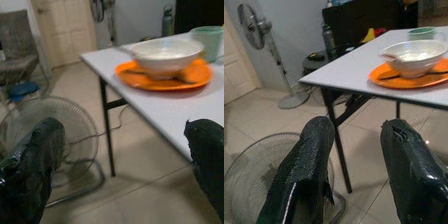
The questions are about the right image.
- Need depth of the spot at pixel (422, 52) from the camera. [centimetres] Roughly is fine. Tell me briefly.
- Estimated at 51 cm.
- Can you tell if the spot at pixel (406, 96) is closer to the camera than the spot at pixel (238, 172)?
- Yes
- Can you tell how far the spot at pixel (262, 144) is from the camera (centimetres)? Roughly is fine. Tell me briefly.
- The camera is 71 cm from the spot at pixel (262, 144).
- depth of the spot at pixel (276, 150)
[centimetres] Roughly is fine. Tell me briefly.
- About 73 cm.
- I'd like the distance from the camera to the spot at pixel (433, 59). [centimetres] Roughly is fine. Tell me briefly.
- Estimated at 42 cm.
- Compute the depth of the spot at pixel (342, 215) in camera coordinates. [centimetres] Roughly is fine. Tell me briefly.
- Roughly 91 cm from the viewpoint.
